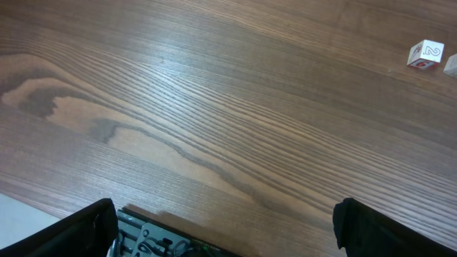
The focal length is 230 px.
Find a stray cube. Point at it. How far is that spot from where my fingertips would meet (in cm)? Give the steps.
Where the fingertips would meet: pixel (226, 211), depth ≈ 9.5 cm
Stray cube: pixel (426, 53), depth ≈ 34.3 cm
Ahead = object depth - fingertip depth = 34.3 - 9.5 = 24.8 cm
Right of the fingertips ≈ 29.7 cm
Down from the fingertips ≈ -14.7 cm
Total distance = √(ahead² + right² + down²) = √(24.8² + 29.7² + (-14.7)²) = 41.4 cm
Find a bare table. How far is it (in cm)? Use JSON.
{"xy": [213, 107], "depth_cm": 38.8}
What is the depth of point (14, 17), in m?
0.433
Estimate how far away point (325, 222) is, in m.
0.357
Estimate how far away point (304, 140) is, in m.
0.372
